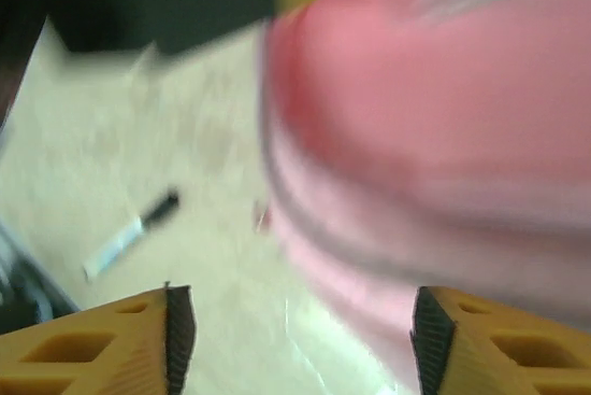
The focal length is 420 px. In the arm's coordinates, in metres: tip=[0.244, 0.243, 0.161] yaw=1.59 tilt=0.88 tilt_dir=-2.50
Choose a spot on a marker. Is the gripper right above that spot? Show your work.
Marker: at (127, 237)
Where the gripper would land: (473, 277)
Gap right in the image ≈ -0.306 m
Gap up in the image ≈ 0.027 m
Image right, in the arm's axes = (cos(yaw), sin(yaw)) = (cos(1.59), sin(1.59)) = (-0.019, 1.000)
Image up, in the arm's axes = (-sin(yaw), cos(yaw)) = (-1.000, -0.019)
Move = gap right * image right + gap up * image up = -0.306 * (-0.019, 1.000) + 0.027 * (-1.000, -0.019) = (-0.021, -0.307) m
Goal = tip + move = (0.244, 0.243) + (-0.021, -0.307) = (0.223, -0.064) m
Distance to move = sqrt((-0.021)^2 + (-0.307)^2) = 0.308 m
Lined up (within 0.02 m)? 0.308 >= 0.02, so no
